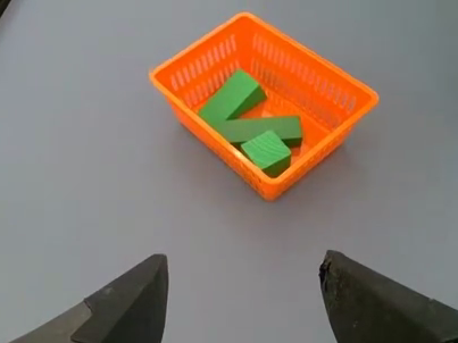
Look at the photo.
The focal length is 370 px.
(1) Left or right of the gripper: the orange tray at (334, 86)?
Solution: right
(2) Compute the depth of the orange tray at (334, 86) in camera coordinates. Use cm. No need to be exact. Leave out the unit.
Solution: 29
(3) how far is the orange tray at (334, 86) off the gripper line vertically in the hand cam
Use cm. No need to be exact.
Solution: up by 5
